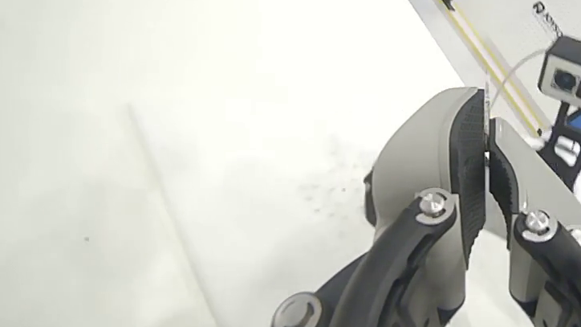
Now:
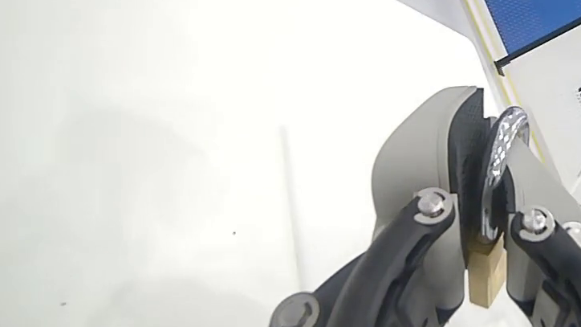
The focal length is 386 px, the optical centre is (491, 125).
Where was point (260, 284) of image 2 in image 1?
[132, 289]
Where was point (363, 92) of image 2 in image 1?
[241, 46]
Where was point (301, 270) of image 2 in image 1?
[189, 261]
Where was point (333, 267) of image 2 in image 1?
[235, 248]
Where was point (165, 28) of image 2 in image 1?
out of view
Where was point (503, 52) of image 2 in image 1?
out of view
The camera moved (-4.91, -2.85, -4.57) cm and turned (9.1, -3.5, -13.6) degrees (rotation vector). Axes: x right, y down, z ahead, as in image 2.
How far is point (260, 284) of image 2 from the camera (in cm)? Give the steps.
Match in image 1: (132, 289)
Lens distortion: too large to triangulate
Estimated depth ≈ 22.9 cm
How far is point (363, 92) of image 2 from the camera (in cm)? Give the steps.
Match in image 1: (241, 46)
Lens distortion: too large to triangulate
Estimated depth ≈ 39.3 cm
